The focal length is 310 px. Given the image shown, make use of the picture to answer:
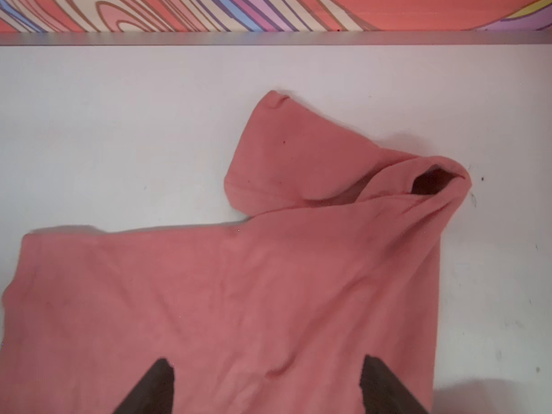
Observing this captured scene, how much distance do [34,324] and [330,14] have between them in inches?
16.31

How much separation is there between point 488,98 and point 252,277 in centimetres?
27.6

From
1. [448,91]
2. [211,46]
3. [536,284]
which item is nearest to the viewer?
[536,284]

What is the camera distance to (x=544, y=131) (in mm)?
285

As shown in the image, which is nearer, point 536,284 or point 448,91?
point 536,284

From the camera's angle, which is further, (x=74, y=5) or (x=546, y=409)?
(x=74, y=5)

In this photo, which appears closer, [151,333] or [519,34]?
[151,333]

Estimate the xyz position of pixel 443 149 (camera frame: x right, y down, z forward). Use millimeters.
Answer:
(155, -50, 287)

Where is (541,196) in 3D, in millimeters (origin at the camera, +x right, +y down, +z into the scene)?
(225, -9, 267)

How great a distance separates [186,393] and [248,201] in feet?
0.505

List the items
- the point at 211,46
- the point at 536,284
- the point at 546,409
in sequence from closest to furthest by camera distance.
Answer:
1. the point at 546,409
2. the point at 536,284
3. the point at 211,46

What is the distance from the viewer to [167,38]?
36.7cm

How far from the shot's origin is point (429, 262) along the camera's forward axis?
0.253 meters

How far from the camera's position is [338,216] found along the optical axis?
0.875ft

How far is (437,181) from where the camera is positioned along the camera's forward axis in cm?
25.0

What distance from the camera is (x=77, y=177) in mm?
303

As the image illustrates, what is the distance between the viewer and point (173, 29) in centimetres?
37.7

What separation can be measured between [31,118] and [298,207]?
31.3cm

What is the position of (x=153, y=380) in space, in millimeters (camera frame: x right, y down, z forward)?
(-33, 44, 81)

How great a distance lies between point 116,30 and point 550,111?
486 mm

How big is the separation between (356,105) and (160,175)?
0.207 m

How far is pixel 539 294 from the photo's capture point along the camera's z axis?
0.800ft

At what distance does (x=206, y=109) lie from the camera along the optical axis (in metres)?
0.318
